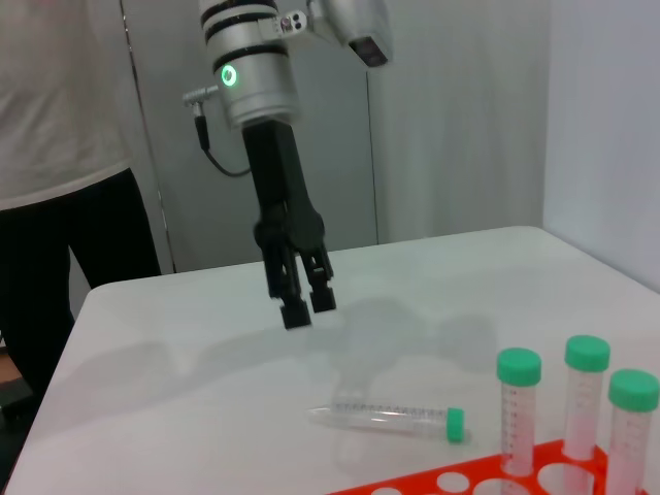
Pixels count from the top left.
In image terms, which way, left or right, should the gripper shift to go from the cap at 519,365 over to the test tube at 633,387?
Right
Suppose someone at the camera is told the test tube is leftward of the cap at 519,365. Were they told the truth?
No
